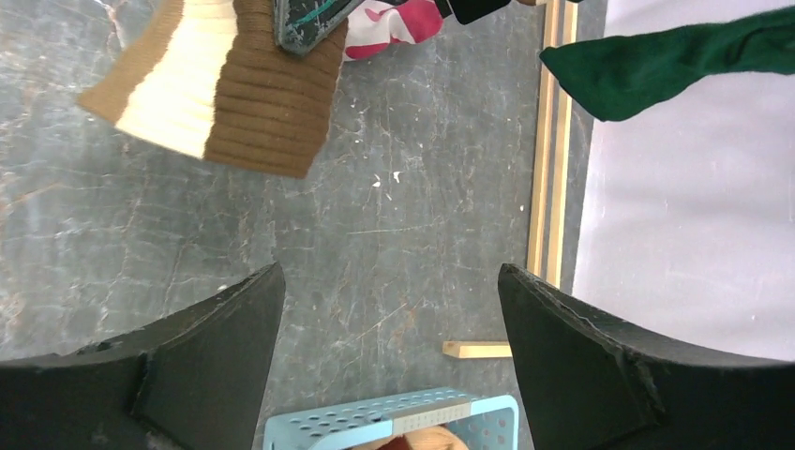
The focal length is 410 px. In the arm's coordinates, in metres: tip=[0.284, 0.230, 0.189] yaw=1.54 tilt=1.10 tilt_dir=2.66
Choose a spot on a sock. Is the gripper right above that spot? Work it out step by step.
Sock: at (220, 89)
Going straight down, the gripper lands at: (227, 258)
Error right in the picture ≈ -0.045 m
Error up in the picture ≈ 0.074 m
Picture right, in the arm's axes = (cos(yaw), sin(yaw)) = (cos(1.54), sin(1.54)) = (0.031, 1.000)
Picture up, in the arm's axes = (-sin(yaw), cos(yaw)) = (-1.000, 0.031)
Move = error right * picture right + error up * picture up = -0.045 * (0.031, 1.000) + 0.074 * (-1.000, 0.031) = (-0.075, -0.043) m
Goal = tip + move = (0.284, 0.230) + (-0.075, -0.043) = (0.209, 0.187) m
Length of the move = sqrt((-0.075)^2 + (-0.043)^2) = 0.086 m
Lined up (within 0.02 m)? 0.086 >= 0.02, so no
